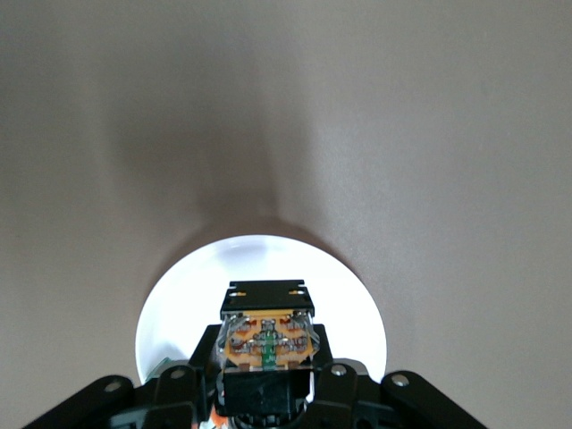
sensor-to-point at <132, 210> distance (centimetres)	25.3
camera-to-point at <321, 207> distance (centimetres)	25.2
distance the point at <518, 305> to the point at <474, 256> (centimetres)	5.5
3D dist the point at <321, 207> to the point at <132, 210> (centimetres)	13.8
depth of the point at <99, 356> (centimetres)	27.4
